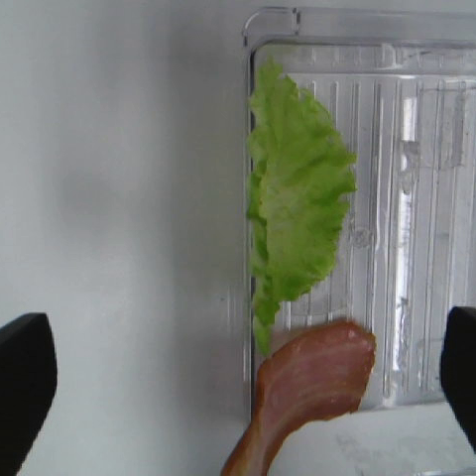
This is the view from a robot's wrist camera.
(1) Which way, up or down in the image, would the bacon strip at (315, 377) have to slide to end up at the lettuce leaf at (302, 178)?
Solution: up
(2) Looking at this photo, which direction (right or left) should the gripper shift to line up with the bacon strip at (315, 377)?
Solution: right
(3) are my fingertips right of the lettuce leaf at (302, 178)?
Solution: No.
